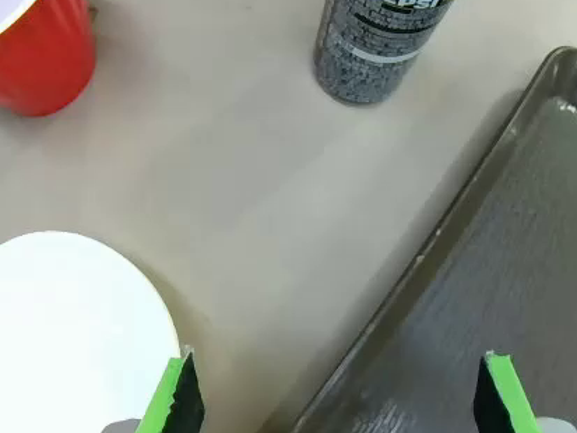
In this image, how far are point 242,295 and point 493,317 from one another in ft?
0.43

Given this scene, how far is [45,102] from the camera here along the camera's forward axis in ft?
0.80

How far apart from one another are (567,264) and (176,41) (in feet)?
0.84

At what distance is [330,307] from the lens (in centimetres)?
25.1

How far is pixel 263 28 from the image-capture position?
27.7 centimetres

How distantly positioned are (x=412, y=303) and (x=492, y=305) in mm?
45

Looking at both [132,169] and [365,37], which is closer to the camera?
[365,37]

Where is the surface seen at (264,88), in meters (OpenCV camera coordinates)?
(-0.013, -0.070, 0.271)

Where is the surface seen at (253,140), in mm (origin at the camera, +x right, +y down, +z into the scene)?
(-19, -40, 265)

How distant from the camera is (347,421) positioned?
23.6cm

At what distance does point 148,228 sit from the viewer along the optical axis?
9.98 inches

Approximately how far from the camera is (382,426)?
0.24 m

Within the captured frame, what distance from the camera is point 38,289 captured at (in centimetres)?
19.9

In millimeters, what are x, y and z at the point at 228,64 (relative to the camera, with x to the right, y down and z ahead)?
(-34, -84, 272)

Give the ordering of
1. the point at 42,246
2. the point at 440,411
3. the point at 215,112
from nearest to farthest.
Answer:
1. the point at 42,246
2. the point at 440,411
3. the point at 215,112

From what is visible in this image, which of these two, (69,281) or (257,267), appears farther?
(257,267)

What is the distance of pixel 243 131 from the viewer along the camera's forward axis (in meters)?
0.27

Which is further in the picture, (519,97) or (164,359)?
(519,97)

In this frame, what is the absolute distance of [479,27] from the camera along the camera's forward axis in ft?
0.94

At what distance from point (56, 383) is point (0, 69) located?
0.14 m

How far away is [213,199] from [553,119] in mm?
206

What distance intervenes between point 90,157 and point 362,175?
0.15 meters

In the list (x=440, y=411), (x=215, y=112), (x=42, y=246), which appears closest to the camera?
(x=42, y=246)
